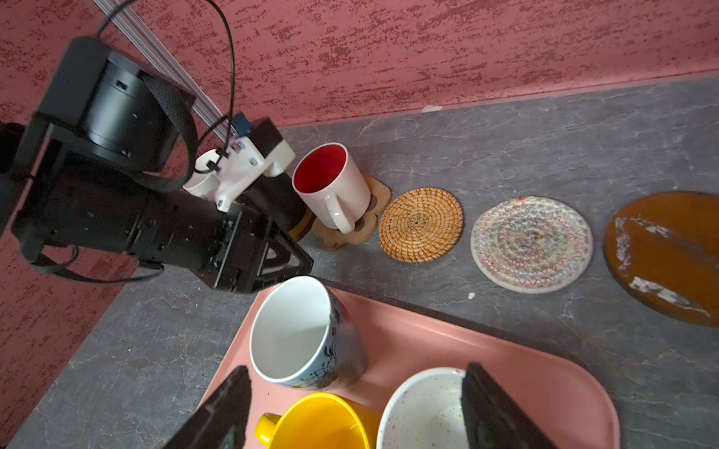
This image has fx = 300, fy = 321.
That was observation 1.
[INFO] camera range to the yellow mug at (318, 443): 0.248 metres
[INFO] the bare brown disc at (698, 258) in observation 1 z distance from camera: 0.242 metres
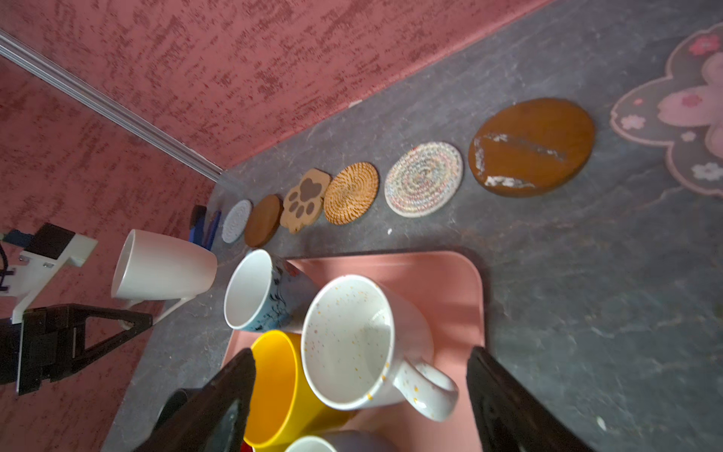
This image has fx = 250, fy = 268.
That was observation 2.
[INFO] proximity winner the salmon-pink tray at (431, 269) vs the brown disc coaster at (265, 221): the salmon-pink tray
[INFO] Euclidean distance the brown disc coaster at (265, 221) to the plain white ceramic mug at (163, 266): 0.206 metres
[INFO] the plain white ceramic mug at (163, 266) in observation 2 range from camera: 0.323 metres
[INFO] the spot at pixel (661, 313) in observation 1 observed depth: 0.244 metres
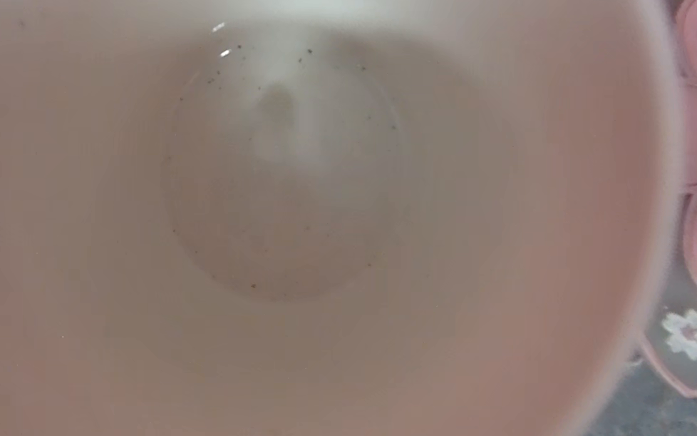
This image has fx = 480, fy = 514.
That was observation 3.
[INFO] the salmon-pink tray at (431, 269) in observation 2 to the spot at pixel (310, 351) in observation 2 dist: 0.145 metres
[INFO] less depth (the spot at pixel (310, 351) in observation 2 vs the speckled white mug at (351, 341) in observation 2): the spot at pixel (310, 351) in observation 2
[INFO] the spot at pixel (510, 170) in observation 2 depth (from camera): 0.260 metres
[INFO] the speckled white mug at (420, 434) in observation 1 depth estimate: 0.244 metres
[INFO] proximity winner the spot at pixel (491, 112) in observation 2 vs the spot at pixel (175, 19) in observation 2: the spot at pixel (491, 112) in observation 2
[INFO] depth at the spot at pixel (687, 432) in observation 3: 0.174 metres
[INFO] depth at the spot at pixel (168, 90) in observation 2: 0.601 metres
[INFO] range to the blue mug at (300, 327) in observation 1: 0.291 metres
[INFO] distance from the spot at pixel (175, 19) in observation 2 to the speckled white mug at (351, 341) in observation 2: 0.585 metres
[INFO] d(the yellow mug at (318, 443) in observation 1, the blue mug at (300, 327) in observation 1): 0.088 metres
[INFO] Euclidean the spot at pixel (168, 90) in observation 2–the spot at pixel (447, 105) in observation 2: 0.638 metres
